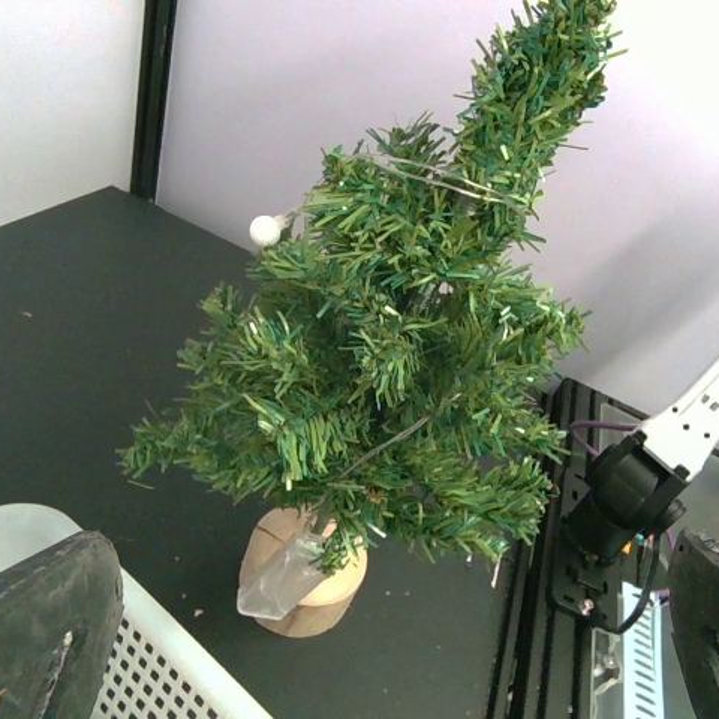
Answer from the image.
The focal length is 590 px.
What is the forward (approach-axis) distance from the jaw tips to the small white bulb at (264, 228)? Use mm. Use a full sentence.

Along the tool axis, the small white bulb at (264, 228) sits beyond the tool tip by 215 mm.

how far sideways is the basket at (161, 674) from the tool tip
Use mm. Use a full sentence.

For the fingers to line up with the basket at (161, 674), the hand should shift 136 mm to the left.

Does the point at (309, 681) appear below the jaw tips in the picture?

Yes.

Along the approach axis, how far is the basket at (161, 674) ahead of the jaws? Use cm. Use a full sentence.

In the pointing direction, the distance still to close between the jaws and the basket at (161, 674) is 14.8 cm.

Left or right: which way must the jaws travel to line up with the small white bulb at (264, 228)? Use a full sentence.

The side of the gripper that the small white bulb at (264, 228) is on is the left.

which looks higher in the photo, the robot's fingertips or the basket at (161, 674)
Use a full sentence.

In the photo, the robot's fingertips appear higher than the basket at (161, 674).

